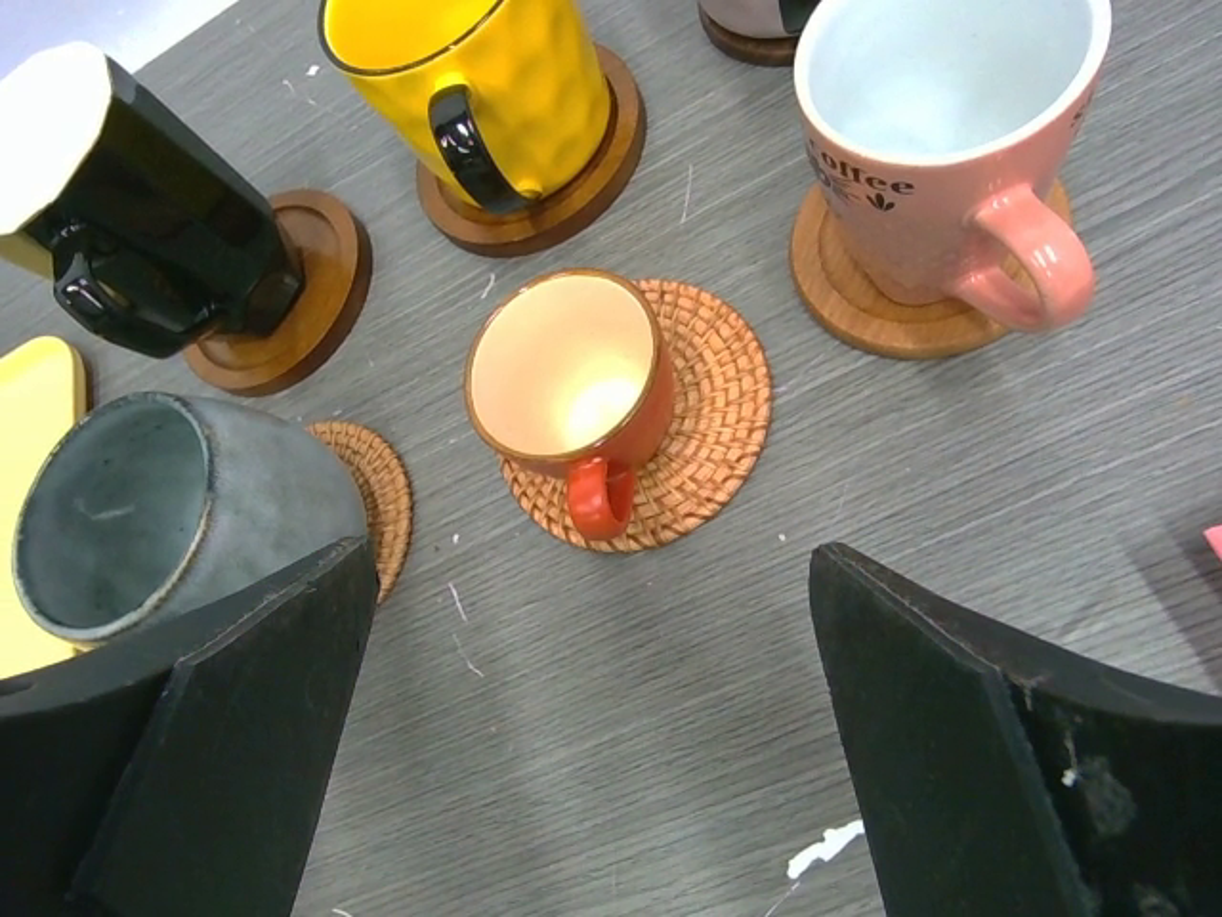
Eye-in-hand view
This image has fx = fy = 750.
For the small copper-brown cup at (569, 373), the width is 6.8 cm.
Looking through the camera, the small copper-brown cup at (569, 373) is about 22.7 cm away.
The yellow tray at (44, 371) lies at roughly 41.6 cm from the camera.
